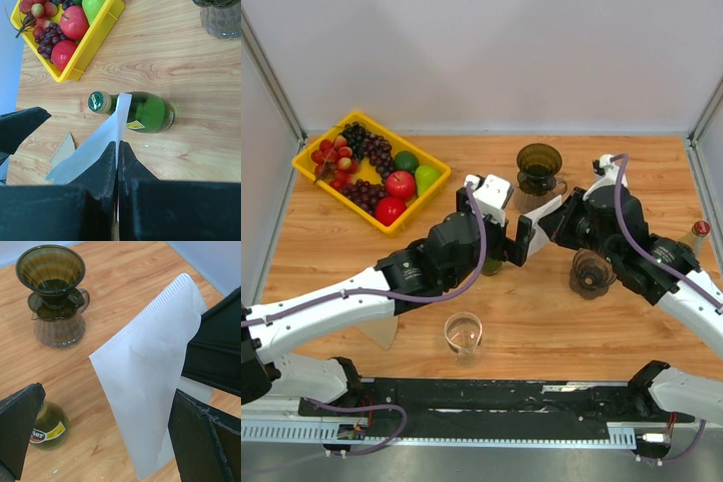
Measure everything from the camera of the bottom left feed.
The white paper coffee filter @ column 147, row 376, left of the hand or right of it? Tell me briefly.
Right, that's it.

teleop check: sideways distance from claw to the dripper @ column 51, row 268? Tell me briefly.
8.9 centimeters to the left, more or less.

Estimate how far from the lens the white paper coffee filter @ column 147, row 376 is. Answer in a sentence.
The camera is 16.1 centimeters from the white paper coffee filter @ column 147, row 376.

